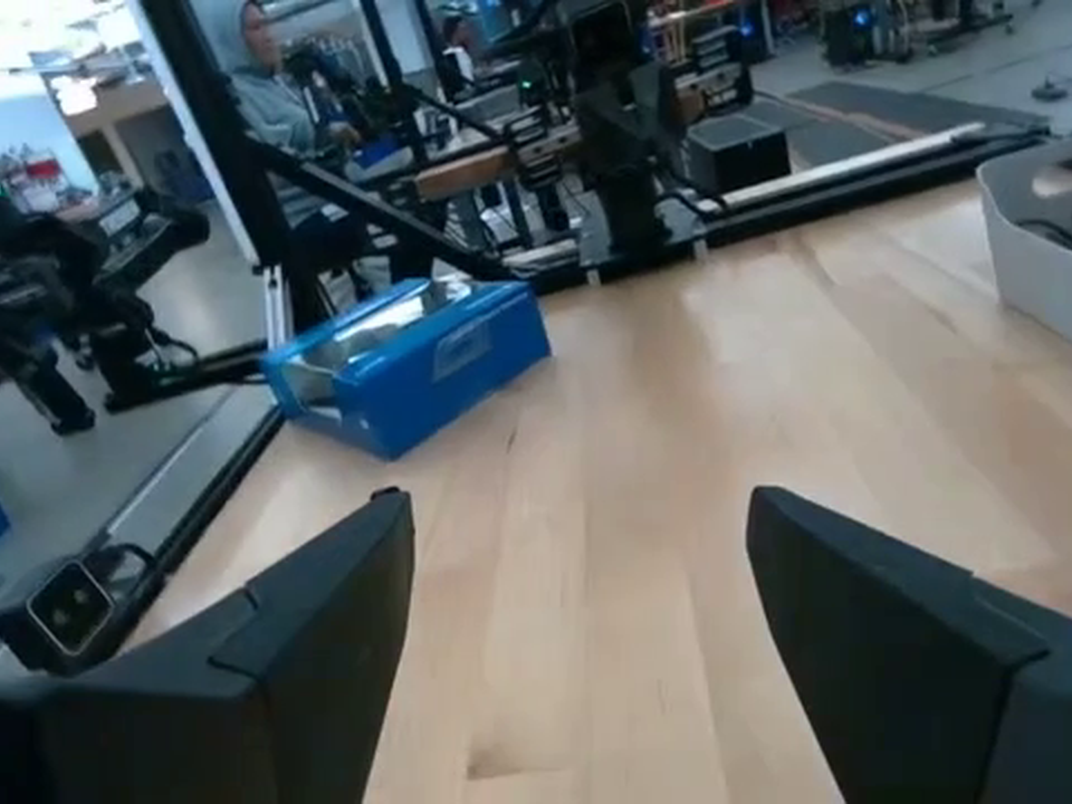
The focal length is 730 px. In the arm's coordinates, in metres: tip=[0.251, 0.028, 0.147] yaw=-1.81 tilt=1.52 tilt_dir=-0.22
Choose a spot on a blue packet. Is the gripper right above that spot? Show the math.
Blue packet: pixel (412, 362)
Spot straight below the gripper: below the image
Error right in the image ≈ -0.125 m
Error up in the image ≈ 0.390 m
Image right, in the arm's axes = (cos(yaw), sin(yaw)) = (cos(-1.81), sin(-1.81)) = (-0.237, -0.972)
Image up, in the arm's axes = (-sin(yaw), cos(yaw)) = (0.972, -0.237)
Move = error right × image right + error up × image up = -0.125 × (-0.237, -0.972) + 0.390 × (0.972, -0.237) = (0.409, 0.029) m
Goal = tip + move = (0.251, 0.028) + (0.409, 0.029) = (0.660, 0.057) m
Distance to move = √(0.409² + 0.029²) = 0.410 m
Lined up (within 0.02 m)? 0.410 ≥ 0.02, so no
